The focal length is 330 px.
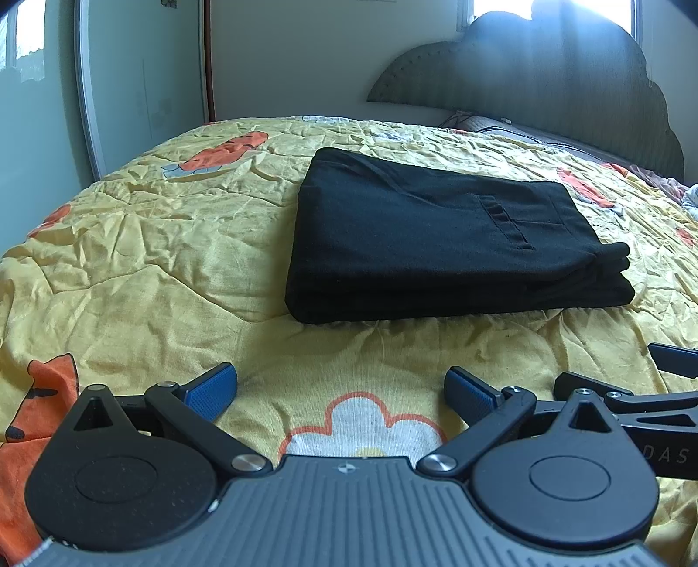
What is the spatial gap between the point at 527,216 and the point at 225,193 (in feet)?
0.94

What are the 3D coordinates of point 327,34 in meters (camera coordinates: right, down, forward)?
(-0.074, -1.101, 1.066)

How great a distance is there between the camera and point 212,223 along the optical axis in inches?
9.98

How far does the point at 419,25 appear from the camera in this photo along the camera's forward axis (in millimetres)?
1003

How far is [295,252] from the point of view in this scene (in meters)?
0.18

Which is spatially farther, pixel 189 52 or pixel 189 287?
pixel 189 52

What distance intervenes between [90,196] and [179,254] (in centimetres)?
23.0

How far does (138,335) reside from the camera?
0.512 feet

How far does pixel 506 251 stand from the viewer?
0.20m

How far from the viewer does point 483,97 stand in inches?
45.15

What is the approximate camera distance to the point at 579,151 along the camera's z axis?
3.068 ft

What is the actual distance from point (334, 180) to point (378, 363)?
16.6cm

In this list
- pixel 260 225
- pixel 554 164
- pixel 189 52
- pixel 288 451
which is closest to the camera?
pixel 288 451

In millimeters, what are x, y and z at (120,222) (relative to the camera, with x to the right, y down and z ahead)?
(-213, -66, 249)

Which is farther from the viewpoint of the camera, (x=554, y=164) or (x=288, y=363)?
(x=554, y=164)

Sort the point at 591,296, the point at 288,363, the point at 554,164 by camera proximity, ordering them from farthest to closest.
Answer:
the point at 554,164, the point at 591,296, the point at 288,363

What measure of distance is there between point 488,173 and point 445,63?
1.09 metres

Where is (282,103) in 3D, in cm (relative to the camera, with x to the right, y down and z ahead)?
(-28.5, -85.8, 127.8)

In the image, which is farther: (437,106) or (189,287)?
(437,106)

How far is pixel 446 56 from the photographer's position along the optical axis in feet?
3.48

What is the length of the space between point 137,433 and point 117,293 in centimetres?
16.0

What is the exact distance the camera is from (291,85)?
1224 millimetres

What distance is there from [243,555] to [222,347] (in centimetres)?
13.0
